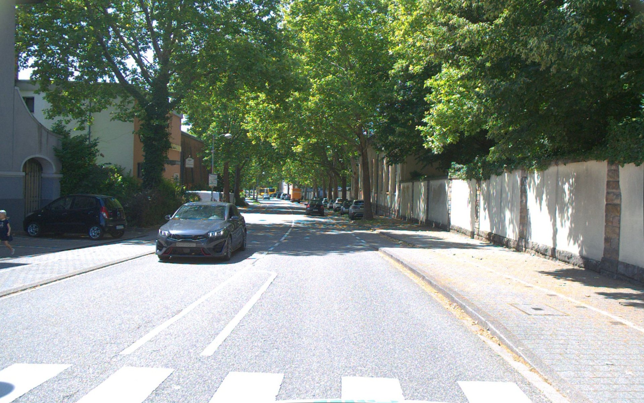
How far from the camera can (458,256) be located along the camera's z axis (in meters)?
14.7

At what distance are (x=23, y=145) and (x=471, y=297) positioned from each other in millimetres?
19251

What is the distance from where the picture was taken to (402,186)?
1664 inches

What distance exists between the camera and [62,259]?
13.3 meters

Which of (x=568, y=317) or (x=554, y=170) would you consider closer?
(x=568, y=317)

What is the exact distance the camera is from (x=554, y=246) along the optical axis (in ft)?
45.1

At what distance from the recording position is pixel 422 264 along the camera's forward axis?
12.6m

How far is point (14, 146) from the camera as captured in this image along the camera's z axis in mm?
20639

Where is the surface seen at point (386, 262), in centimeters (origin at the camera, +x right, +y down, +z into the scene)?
(151, 158, 1392)

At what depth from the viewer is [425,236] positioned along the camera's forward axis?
75.4 feet

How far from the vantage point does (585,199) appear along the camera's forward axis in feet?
39.6

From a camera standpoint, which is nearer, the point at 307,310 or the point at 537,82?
the point at 307,310

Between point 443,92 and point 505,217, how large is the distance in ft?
22.0

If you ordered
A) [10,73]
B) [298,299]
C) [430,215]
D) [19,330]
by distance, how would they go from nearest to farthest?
[19,330] < [298,299] < [10,73] < [430,215]

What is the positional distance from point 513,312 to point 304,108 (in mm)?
27458

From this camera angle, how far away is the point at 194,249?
44.1 ft

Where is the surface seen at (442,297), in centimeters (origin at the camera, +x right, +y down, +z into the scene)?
(190, 154, 888)

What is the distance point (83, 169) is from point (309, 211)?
92.4 ft

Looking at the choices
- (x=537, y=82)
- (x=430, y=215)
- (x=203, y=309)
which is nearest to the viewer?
(x=203, y=309)

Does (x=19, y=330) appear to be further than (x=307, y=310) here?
No

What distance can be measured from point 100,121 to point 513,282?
2810 centimetres

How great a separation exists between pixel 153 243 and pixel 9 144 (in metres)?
7.15

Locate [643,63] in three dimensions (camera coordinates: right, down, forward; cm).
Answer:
(570, -232, 978)
